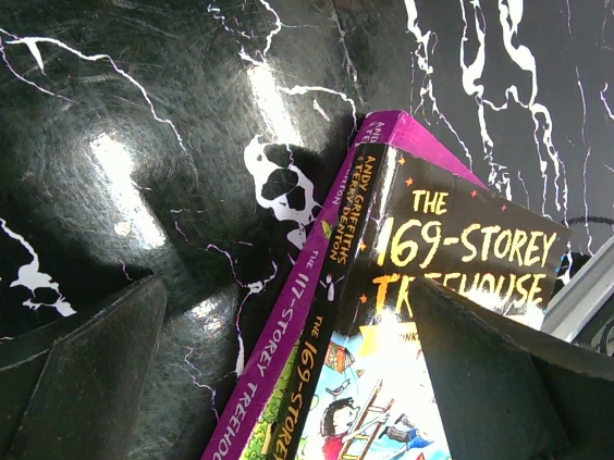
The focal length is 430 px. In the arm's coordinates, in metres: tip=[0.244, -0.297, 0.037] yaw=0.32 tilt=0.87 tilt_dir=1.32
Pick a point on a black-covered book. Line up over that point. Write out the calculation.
Black-covered book: pixel (357, 426)
Where the gripper would land: (253, 272)
Error right in the picture ≈ 0.023 m
Error up in the picture ≈ -0.054 m
Picture right, in the arm's axes = (cos(yaw), sin(yaw)) = (cos(0.32), sin(0.32)) = (0.949, 0.315)
Picture up, in the arm's axes = (-sin(yaw), cos(yaw)) = (-0.315, 0.949)
Move = error right · picture right + error up · picture up = 0.023 · (0.949, 0.315) + (-0.054) · (-0.315, 0.949) = (0.039, -0.044) m
Goal = tip + move = (0.244, -0.297) + (0.039, -0.044) = (0.283, -0.341) m
Distance to move = √(0.039² + (-0.044)²) = 0.059 m
Lined up to begin with (within 0.02 m)? 0.059 ≥ 0.02, so no
